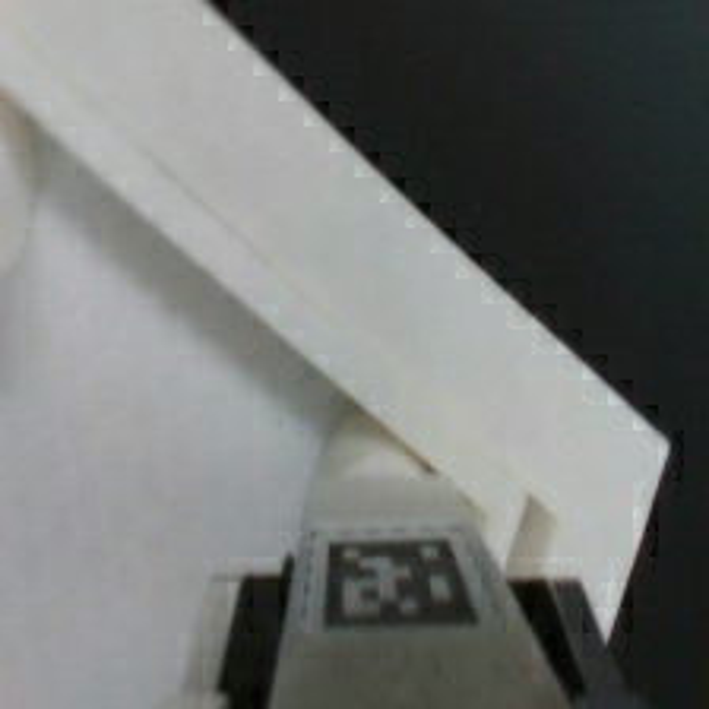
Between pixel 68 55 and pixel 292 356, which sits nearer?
pixel 68 55

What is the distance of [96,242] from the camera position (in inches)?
5.02

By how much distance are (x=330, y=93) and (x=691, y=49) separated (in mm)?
94

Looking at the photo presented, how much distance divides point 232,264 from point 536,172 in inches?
3.13

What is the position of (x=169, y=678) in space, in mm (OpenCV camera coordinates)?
(-53, 52, 141)

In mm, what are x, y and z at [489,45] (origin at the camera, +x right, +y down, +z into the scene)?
(33, -43, 128)

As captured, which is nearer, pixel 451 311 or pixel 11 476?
pixel 451 311

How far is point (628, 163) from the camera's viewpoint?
13.2 centimetres

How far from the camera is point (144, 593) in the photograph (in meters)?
0.14

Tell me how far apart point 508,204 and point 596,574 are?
5.5cm

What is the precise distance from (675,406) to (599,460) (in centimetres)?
4.5

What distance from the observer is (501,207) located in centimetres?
13.2

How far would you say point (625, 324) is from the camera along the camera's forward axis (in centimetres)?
13.7

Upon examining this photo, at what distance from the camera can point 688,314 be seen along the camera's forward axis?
137 mm

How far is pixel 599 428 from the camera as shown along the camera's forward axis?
0.364 ft

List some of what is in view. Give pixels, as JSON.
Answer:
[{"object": "tagged leg", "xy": [397, 571]}]

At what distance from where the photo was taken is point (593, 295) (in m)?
0.14
